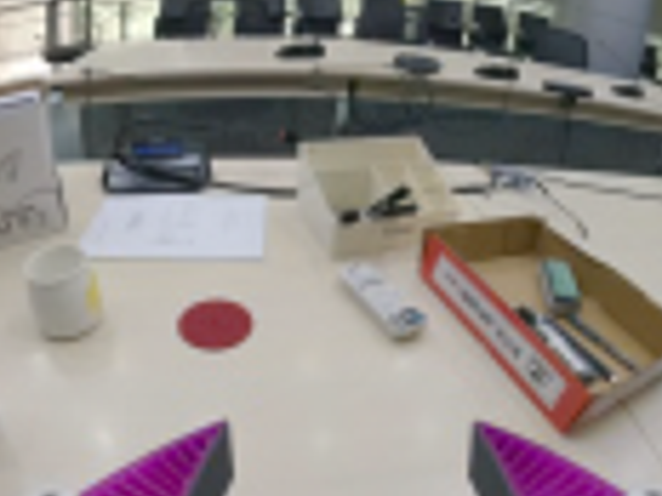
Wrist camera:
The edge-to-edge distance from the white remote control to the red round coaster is 5.1 inches.
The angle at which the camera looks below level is 31°.
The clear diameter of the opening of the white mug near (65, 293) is 2.9 inches.
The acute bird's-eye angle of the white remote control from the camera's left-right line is 60°.
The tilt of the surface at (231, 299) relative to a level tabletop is 0°.
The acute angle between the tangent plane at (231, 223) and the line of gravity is 89°.
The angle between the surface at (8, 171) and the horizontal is 89°.
